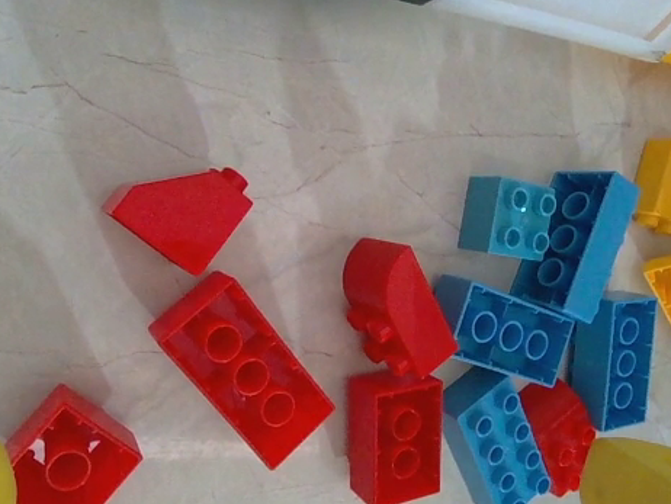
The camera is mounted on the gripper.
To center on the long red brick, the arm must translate left.
